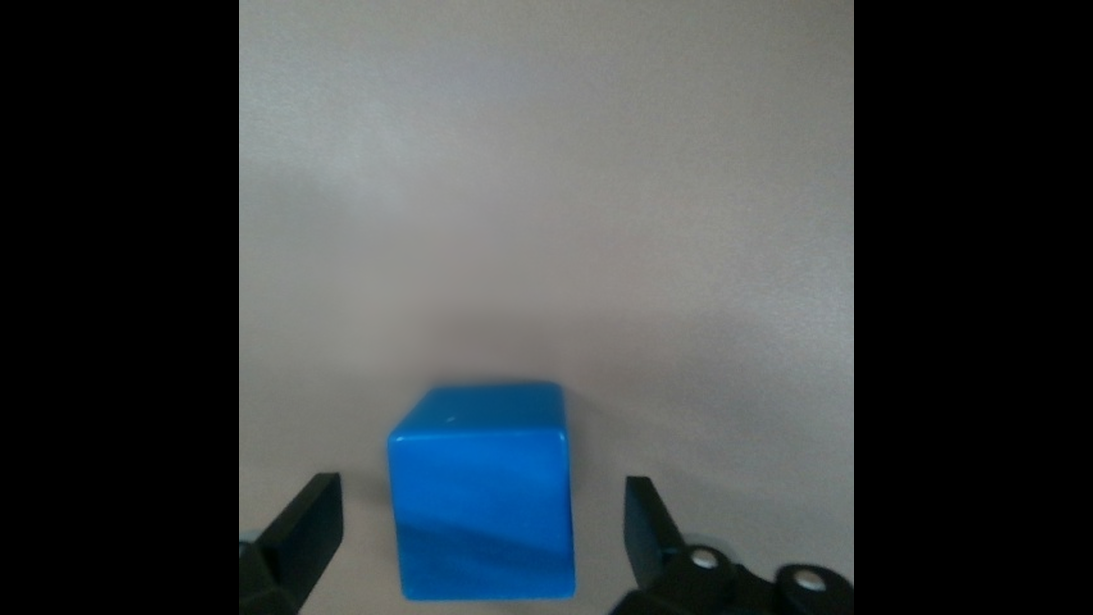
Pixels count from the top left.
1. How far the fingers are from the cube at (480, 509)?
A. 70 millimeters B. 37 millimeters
B
